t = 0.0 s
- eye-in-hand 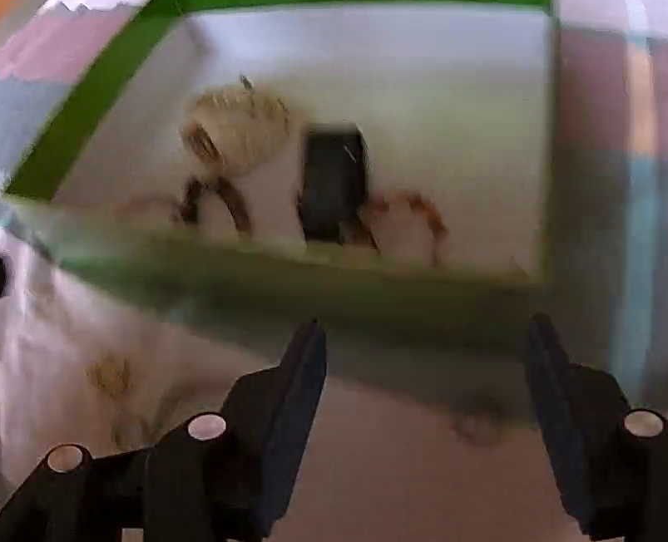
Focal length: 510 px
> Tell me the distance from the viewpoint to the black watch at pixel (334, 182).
20.8 centimetres.
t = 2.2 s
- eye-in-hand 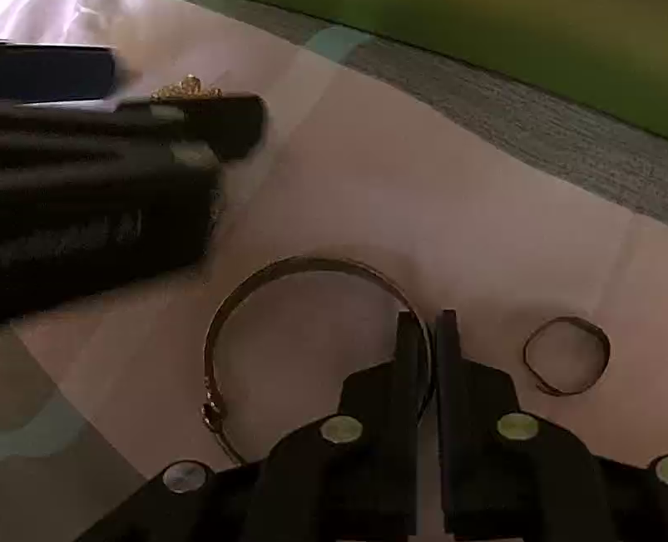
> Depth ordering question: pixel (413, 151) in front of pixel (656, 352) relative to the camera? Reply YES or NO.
NO.
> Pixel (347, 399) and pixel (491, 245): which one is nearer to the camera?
Looks like pixel (347, 399).
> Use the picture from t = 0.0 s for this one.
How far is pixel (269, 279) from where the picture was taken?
20.0 centimetres, roughly.
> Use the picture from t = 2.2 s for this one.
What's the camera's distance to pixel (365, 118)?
It's about 14.4 centimetres away.
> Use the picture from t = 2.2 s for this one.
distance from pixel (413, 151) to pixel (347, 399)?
It's about 7.5 centimetres.
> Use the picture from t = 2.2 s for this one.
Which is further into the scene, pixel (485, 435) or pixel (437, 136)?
That would be pixel (437, 136).
